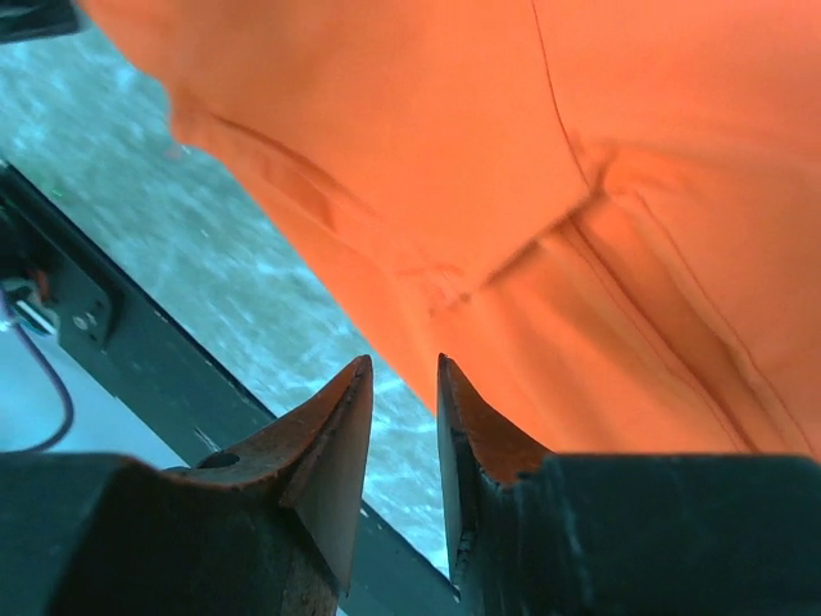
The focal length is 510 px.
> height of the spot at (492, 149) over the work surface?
0.015 meters.
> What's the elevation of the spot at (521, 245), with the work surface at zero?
0.015 meters.
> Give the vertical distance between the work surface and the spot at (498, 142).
0.015 meters.
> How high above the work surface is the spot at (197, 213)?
0.000 meters.
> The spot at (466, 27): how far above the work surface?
0.015 meters.
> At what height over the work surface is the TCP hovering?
0.073 meters.
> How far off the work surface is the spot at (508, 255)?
0.015 meters.
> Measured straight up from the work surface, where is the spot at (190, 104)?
0.017 meters.
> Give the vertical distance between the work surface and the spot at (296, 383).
0.000 meters.
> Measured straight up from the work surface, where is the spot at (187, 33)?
0.015 meters.
